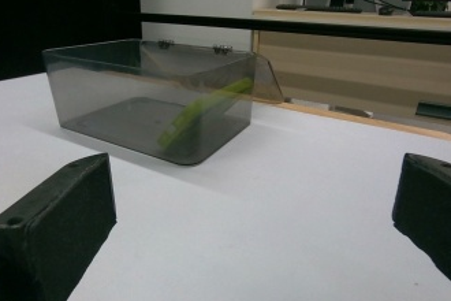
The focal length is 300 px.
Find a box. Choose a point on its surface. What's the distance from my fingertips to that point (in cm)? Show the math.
Where the fingertips would meet: pixel (249, 162), depth ≈ 11.2 cm
Box: pixel (155, 96), depth ≈ 29.4 cm
Forward = object depth − fingertip depth = 29.4 − 11.2 = 18.2 cm
Right of the fingertips ≈ -7.9 cm
Down from the fingertips ≈ -5.4 cm
Total distance = √(forward² + right² + down²) = √(18.2² + (-7.9)² + (-5.4)²) = 20.6 cm
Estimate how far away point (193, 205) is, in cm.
25.4
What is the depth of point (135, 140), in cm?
33.1
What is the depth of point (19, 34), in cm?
132.9
